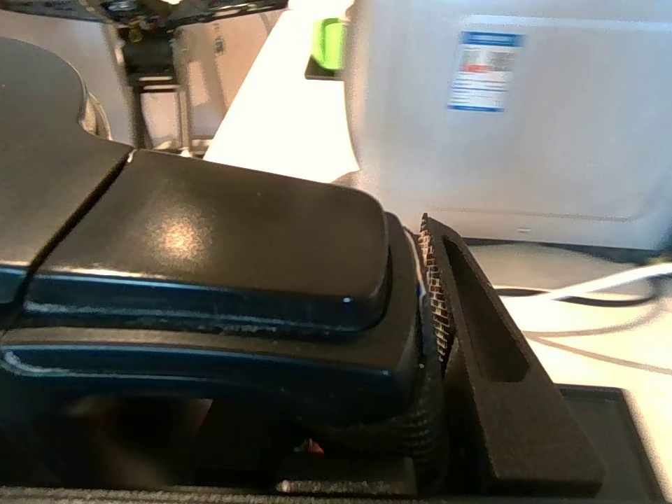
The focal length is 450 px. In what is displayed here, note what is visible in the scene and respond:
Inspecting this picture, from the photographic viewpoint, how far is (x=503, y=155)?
41.2cm

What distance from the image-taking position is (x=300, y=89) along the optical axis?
0.77m

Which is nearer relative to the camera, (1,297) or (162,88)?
(1,297)

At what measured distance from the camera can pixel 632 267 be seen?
0.48 meters

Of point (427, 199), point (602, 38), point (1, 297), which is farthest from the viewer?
point (427, 199)

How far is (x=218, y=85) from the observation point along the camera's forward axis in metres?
1.49

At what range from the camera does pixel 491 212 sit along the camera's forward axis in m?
0.46

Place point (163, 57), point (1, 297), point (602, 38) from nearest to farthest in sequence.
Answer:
1. point (1, 297)
2. point (602, 38)
3. point (163, 57)

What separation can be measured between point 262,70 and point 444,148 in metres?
0.51

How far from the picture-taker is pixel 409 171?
0.43 metres

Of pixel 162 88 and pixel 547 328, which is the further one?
pixel 162 88

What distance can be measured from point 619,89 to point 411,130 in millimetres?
171

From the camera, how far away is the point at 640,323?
440mm

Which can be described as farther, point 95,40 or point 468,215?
point 95,40

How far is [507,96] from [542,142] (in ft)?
0.19

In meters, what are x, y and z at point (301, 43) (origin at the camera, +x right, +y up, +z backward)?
(-0.068, 0.412, -0.892)

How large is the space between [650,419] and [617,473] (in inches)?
2.95

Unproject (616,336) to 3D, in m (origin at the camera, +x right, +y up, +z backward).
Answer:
(0.269, -0.081, -0.427)

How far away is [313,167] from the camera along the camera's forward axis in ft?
1.99

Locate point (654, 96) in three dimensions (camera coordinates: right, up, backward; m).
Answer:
(0.263, 0.128, -0.369)

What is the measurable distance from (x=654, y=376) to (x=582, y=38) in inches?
11.83

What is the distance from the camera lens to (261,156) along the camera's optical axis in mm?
625

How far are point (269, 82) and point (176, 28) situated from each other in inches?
21.76
